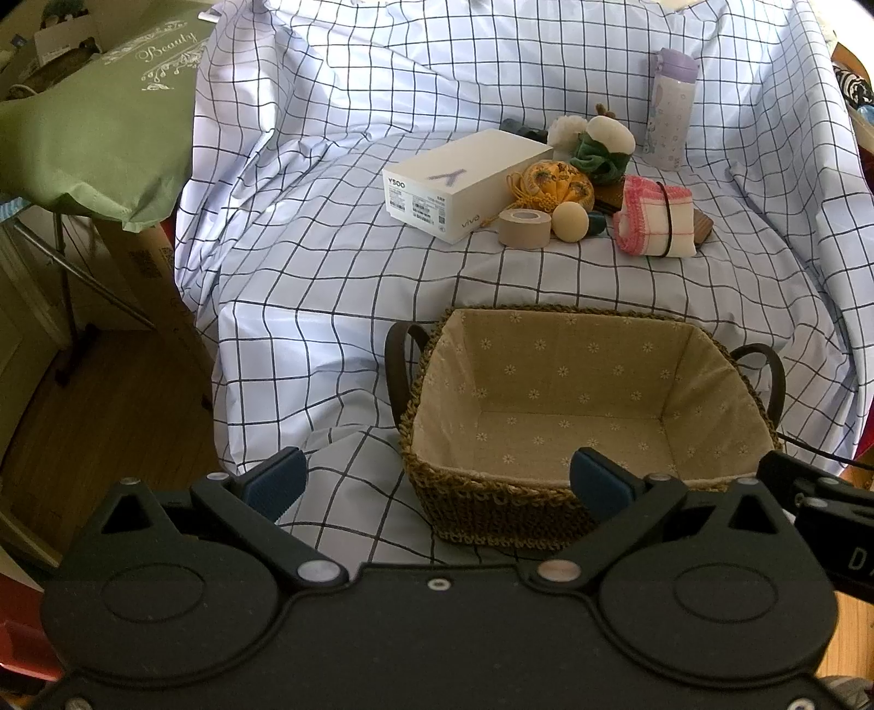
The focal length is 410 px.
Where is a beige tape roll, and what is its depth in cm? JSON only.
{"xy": [520, 228], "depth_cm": 33.5}
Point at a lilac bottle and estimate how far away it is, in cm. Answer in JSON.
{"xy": [675, 70], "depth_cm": 37.3}
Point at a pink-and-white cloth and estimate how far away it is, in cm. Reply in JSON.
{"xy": [642, 225], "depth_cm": 30.5}
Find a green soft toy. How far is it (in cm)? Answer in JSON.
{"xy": [605, 146], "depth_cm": 35.5}
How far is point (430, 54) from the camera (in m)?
0.48
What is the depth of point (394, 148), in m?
0.52
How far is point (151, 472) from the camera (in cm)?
83.9
